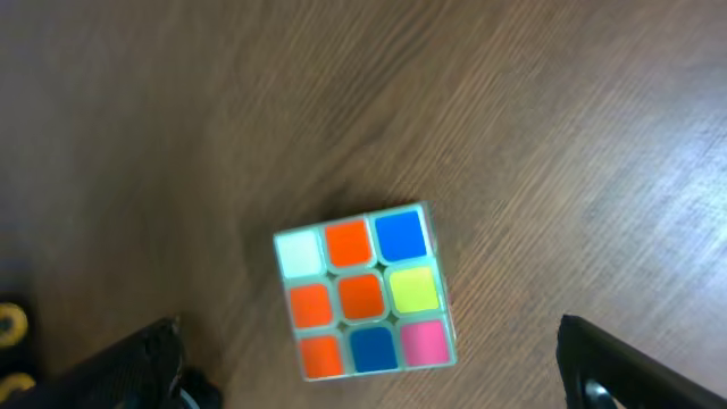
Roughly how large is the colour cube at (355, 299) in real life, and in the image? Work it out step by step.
Real size: about 5.6 cm
Endpoints: (290, 314), (444, 281)
Size in the image = sqrt((444 - 290)^2 + (314 - 281)^2) = 157 px
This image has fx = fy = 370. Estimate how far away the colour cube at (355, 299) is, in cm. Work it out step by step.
Depth = focal length * real size / size in the image = 370 * 5.6 / 157 = 13.2 cm
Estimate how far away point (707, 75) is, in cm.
15.3
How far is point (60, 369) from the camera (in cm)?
23.0
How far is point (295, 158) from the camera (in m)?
0.192
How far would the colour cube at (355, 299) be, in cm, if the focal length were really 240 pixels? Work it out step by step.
Depth = focal length * real size / size in the image = 240 * 5.6 / 157 = 8.6 cm
